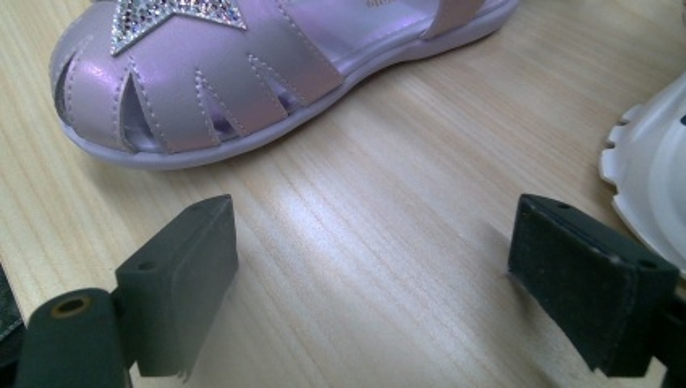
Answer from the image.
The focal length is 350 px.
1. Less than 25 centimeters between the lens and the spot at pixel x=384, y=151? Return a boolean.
true
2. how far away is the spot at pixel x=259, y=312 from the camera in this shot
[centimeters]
9.6
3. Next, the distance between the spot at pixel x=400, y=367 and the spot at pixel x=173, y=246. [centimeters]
6.2
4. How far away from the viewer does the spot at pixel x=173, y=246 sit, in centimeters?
6.6
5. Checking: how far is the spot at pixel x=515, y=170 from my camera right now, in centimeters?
11.6
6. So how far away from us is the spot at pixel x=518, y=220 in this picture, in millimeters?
85
